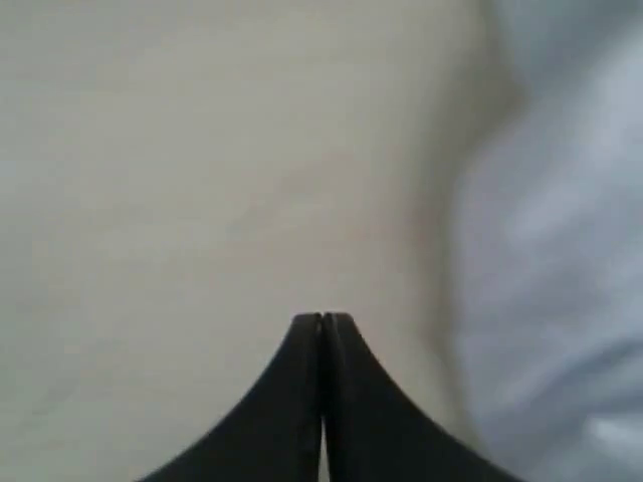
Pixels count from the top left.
How far off is point x=237, y=53 from whoever took this picture? Reply in plain English. Answer: About 212 millimetres.
Estimate how far from the lens point x=416, y=127 is. Reply in plain English. Answer: Somewhere near 208 millimetres.
Compute the depth of point x=532, y=49 in camera coordinates. Reply in plain English. Answer: The camera is 203 millimetres from point x=532, y=49.
depth of point x=320, y=235
Reply in plain English. Answer: 213 millimetres, roughly.
Compute the depth of point x=619, y=349 in camera coordinates. Reply in plain English. Answer: Somewhere near 211 millimetres.
